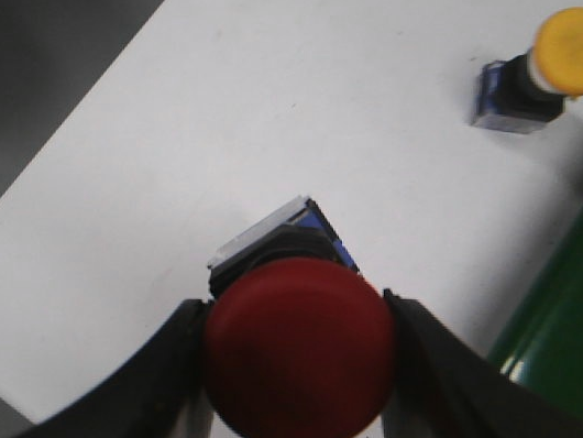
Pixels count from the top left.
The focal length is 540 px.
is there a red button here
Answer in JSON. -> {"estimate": true}
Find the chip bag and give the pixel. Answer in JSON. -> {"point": null}
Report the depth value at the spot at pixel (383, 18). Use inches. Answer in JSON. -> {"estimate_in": 11.9}
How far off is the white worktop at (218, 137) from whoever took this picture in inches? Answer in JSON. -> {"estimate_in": 11.5}
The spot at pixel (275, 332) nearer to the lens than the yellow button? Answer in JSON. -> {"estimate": true}
